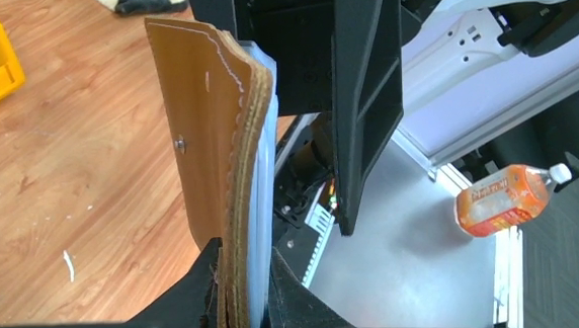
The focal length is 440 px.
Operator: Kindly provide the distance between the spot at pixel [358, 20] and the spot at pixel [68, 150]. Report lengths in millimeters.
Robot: 443 mm.
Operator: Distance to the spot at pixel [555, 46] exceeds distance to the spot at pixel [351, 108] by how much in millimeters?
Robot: 324 mm.
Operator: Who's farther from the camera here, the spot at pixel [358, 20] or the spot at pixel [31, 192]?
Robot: The spot at pixel [31, 192].
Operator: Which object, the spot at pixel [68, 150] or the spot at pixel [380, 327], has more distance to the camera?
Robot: The spot at pixel [380, 327].
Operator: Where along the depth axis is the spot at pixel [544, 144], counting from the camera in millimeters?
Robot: 2529 mm.
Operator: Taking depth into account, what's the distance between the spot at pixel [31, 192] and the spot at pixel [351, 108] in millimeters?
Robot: 421 mm.
